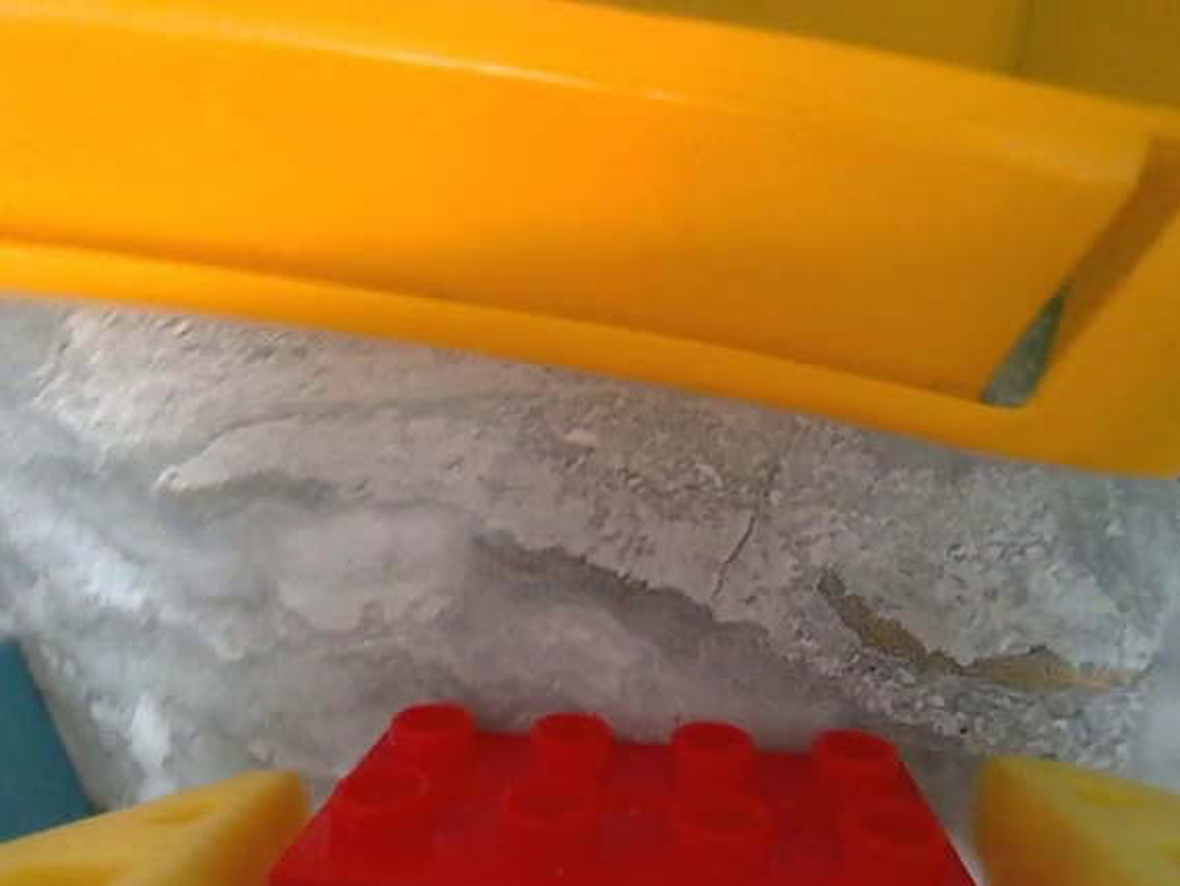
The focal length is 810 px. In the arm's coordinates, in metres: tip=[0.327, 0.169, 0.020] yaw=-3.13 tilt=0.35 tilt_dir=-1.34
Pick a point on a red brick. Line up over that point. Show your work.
Red brick: pixel (630, 818)
Spot straight below the gripper: (641, 803)
Offset right in the image ~ 0.000 m
Offset up in the image ~ 0.005 m
Image right, in the arm's axes = (cos(yaw), sin(yaw)) = (cos(-3.13), sin(-3.13)) = (-1.000, -0.012)
Image up, in the arm's axes = (-sin(yaw), cos(yaw)) = (0.012, -1.000)
Move = offset right * image right + offset up * image up = 0.000 * (-1.000, -0.012) + 0.005 * (0.012, -1.000) = (0.000, -0.005) m
New position = tip + move = (0.327, 0.169) + (0.000, -0.005) = (0.327, 0.164) m
Distance to move = sqrt(0.000**2 + (-0.005)**2) = 0.005 m
Already lined up (within 0.02 m)? 0.005 < 0.02, so yes
